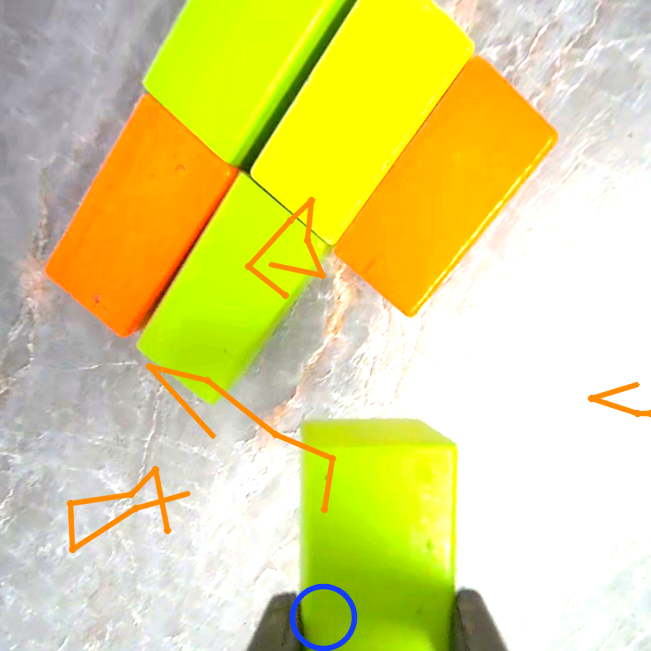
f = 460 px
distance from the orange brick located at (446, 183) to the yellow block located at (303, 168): 0.038 m
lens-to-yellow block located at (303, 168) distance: 0.125 m
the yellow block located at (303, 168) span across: 0.030 m
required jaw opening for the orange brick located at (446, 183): 0.029 m
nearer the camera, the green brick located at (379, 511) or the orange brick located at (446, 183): the green brick
